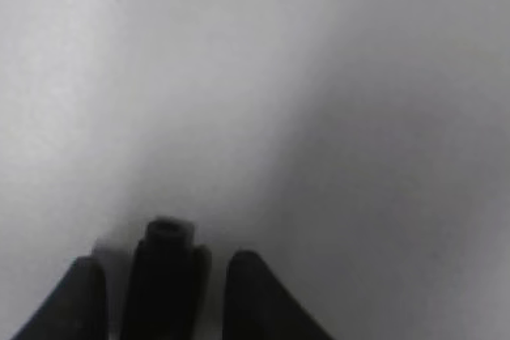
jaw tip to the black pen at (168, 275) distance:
0.010 meters
